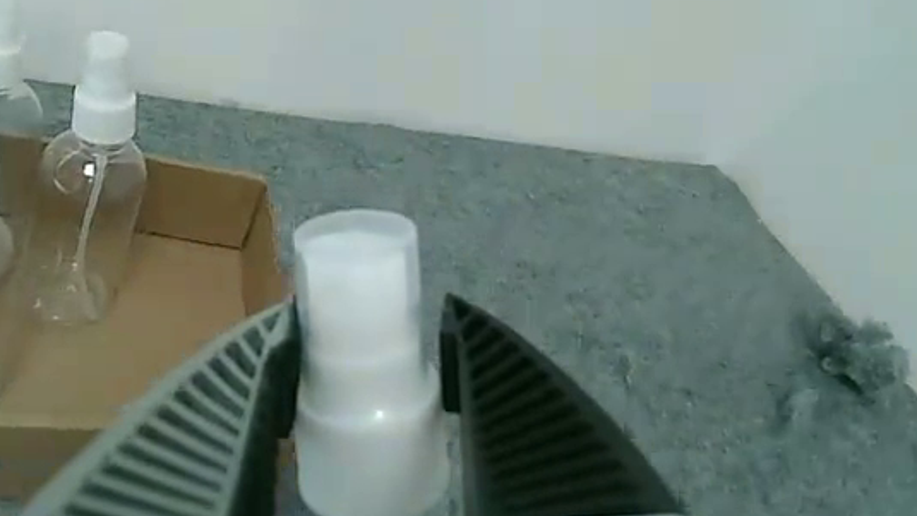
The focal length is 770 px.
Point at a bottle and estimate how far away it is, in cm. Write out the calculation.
Pixel: (93, 165)
Edges: (40, 172), (144, 186)
Size in pixels = √((144 − 40)² + (186 − 172)²) = 105 px
Real size ≈ 4.4 cm
Depth = focal length × real size ÷ size in pixels = 770 × 4.4 ÷ 105 = 32.3 cm
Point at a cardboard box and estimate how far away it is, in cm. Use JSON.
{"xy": [204, 273], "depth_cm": 41.8}
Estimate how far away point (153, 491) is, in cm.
8.4
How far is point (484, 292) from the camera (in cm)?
50.1
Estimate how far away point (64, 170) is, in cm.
32.5
